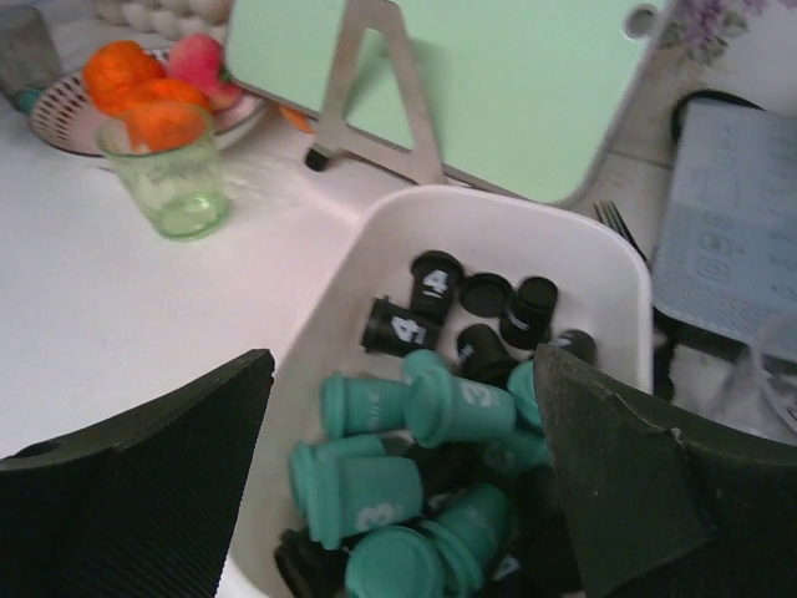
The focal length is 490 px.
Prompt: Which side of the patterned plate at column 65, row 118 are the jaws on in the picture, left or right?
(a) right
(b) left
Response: (a) right

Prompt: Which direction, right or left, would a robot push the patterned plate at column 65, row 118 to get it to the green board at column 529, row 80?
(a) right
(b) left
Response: (a) right

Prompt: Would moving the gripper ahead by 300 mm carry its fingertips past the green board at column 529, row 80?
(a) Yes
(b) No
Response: (a) Yes

